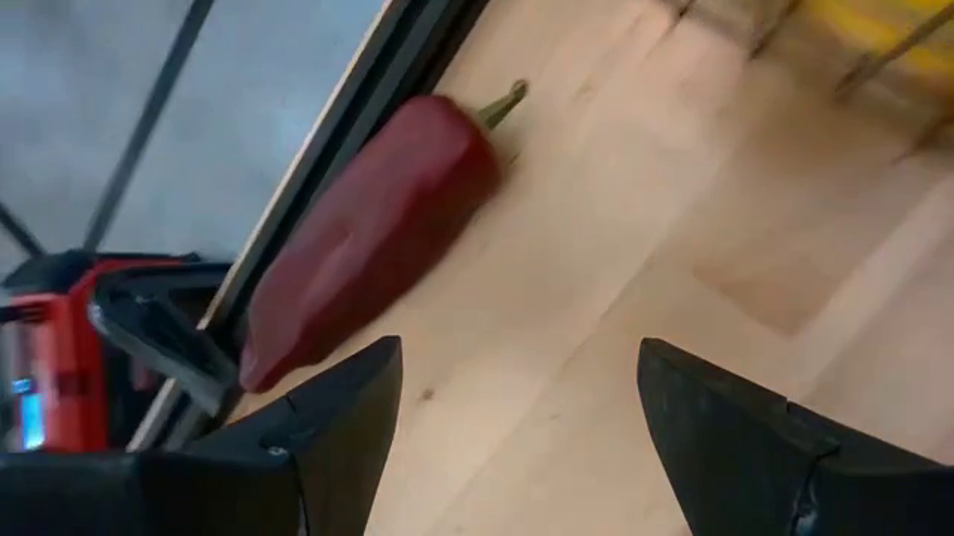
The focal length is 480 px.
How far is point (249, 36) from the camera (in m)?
1.27
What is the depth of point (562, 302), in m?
0.16
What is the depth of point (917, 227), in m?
0.13
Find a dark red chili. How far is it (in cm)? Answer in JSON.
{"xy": [373, 224], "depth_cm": 15.0}
